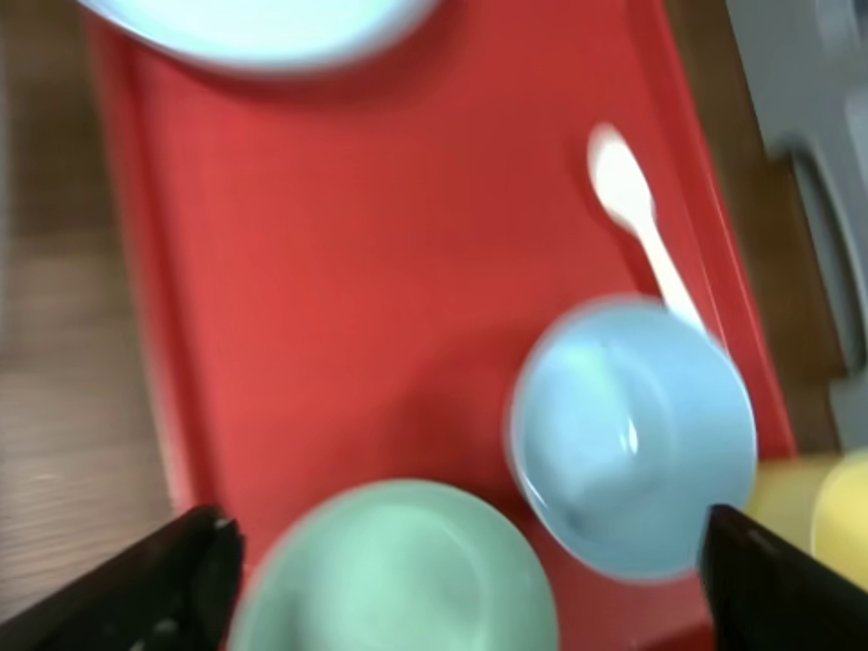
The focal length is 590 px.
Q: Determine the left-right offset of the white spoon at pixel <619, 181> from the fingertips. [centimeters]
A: right 8.2 cm
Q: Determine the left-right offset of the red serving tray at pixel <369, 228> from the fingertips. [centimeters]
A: left 4.9 cm
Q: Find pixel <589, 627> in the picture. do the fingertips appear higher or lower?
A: higher
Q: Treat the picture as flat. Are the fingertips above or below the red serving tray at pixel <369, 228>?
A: below
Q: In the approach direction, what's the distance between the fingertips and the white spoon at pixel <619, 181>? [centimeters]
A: 25.3 cm
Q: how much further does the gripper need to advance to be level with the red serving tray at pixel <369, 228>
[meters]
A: 0.210 m
